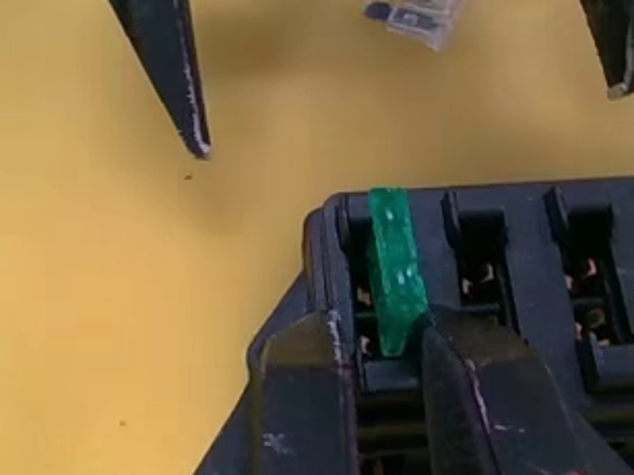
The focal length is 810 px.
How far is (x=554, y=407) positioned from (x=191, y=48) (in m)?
0.088

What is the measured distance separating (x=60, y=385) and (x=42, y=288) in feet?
0.061

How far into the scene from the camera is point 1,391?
0.431 ft

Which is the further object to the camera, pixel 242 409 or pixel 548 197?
pixel 548 197

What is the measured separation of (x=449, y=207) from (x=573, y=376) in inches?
1.20

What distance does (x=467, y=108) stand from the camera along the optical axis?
0.164 meters

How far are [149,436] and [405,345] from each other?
0.047 m

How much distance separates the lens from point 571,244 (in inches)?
4.72

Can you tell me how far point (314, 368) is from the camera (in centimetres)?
7.5

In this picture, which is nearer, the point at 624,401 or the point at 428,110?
the point at 624,401

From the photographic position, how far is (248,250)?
14.7 cm

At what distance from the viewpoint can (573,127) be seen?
0.530 ft

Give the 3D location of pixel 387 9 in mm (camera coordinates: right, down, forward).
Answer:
(15, -49, 176)

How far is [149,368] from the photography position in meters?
0.135

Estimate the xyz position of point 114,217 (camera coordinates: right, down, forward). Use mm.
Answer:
(-38, -4, 149)

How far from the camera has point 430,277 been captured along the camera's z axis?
11.9 centimetres

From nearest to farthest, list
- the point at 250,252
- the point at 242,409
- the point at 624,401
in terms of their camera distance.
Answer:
1. the point at 242,409
2. the point at 624,401
3. the point at 250,252

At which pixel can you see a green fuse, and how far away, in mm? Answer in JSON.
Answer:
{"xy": [393, 271], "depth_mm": 115}
